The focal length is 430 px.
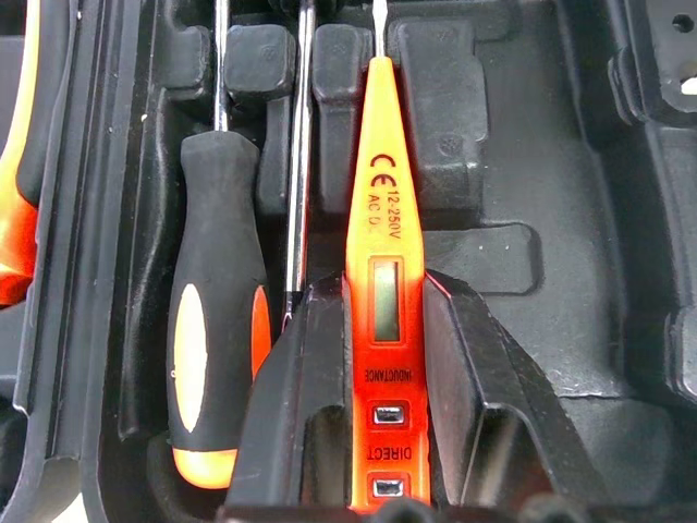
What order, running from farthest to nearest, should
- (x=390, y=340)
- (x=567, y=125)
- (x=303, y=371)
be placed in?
1. (x=567, y=125)
2. (x=390, y=340)
3. (x=303, y=371)

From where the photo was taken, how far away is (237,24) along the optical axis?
4.56 inches

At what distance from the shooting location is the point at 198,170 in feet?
0.335

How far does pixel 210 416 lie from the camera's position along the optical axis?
0.090m

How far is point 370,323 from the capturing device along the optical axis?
9.1 cm

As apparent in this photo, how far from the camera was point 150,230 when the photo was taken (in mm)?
102

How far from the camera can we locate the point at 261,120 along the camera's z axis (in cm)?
11.0

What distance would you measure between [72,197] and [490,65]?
0.114 m

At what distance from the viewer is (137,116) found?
103mm

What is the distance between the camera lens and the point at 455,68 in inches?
4.02

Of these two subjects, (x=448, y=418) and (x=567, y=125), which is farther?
(x=567, y=125)

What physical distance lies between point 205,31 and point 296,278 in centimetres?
7.2

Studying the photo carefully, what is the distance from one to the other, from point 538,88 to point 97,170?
0.117 m

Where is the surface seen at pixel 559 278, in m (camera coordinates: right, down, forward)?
(0.054, 0.004, 0.110)

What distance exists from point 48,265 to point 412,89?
93 mm

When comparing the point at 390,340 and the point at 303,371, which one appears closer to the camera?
the point at 303,371

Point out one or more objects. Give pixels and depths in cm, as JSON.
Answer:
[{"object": "slim orange tester pen", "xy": [376, 208], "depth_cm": 9.5}]

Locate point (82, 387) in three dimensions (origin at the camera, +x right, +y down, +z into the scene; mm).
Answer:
(-57, 27, 91)
